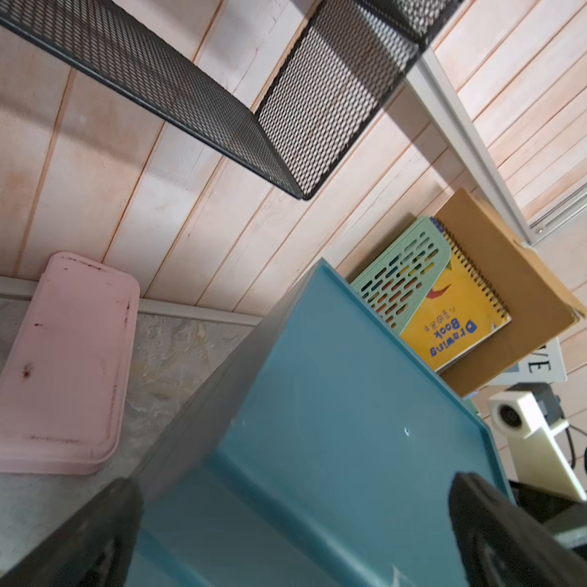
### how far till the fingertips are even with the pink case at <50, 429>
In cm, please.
11.7

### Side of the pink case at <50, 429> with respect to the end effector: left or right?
left

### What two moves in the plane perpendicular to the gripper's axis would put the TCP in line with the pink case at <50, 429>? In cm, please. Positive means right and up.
[-18.4, -10.5]

